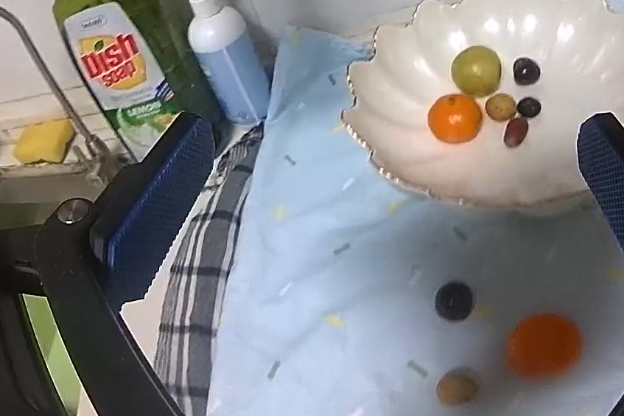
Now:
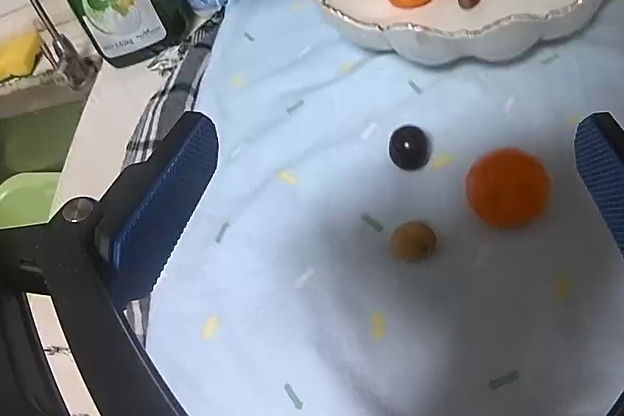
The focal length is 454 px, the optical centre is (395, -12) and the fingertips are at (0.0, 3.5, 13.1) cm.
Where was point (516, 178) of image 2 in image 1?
[553, 341]
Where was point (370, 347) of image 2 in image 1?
out of view
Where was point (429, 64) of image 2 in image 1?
[474, 210]
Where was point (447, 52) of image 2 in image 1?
[491, 200]
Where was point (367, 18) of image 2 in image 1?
[413, 161]
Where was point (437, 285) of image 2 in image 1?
out of view
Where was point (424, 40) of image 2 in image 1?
[469, 187]
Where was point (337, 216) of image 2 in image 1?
[384, 360]
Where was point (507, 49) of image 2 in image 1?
[550, 199]
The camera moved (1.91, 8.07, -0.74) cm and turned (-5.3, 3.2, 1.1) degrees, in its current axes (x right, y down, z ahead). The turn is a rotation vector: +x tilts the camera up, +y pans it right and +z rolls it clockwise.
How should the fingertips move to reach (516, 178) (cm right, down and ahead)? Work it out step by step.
Same point in image 1: (553, 341)
Lens distortion: too large to triangulate
Depth ~ 20.9 cm
Right of the camera ~ 6.1 cm
Down from the camera ~ 9.6 cm
From the fingertips = (right, down, depth) - fingertips = (6.1, 9.6, 20.9) - (0.0, 3.5, 13.1) = (6.1, 6.1, 7.8) cm
If I closed now, would that point be between the fingertips? no
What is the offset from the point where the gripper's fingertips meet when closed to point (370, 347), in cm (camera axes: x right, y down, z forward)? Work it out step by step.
Same point in image 1: out of view, so can't triangulate
Depth ~ 17.0 cm
Right of the camera ~ -1.2 cm
Down from the camera ~ 17.5 cm
From the fingertips = (right, down, depth) - fingertips = (-1.2, 17.5, 17.0) - (0.0, 3.5, 13.1) = (-1.2, 14.0, 3.9) cm
If I closed now, would that point be between the fingertips? no
